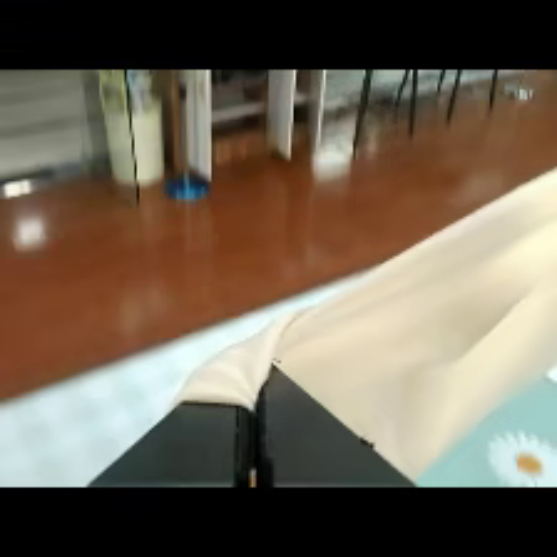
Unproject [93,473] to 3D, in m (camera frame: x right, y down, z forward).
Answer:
(-0.227, 0.254, 0.816)

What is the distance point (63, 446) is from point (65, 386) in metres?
0.122

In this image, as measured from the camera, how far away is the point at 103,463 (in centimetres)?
83.0

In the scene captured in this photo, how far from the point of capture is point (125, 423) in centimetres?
88.7

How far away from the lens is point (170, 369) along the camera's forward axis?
980 millimetres

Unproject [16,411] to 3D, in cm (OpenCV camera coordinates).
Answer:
(-36.6, 18.6, 89.9)

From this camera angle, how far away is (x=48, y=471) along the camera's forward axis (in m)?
0.815

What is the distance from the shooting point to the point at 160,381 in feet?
3.141

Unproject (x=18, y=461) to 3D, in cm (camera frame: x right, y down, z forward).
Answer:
(-33.3, 24.0, 82.5)

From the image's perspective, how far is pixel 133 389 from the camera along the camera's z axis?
94.2 cm

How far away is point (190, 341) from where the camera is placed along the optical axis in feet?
3.403

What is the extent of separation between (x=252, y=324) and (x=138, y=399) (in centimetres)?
26.0

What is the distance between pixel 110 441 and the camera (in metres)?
0.859

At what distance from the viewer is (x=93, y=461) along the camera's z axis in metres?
0.831
